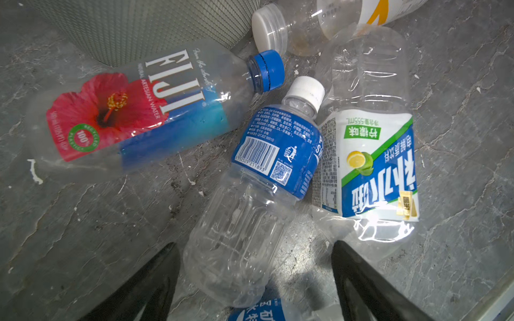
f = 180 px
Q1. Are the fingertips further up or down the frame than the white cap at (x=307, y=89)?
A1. down

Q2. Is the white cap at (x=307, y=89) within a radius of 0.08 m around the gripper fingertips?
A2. no

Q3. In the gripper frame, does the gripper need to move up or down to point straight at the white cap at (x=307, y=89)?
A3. up

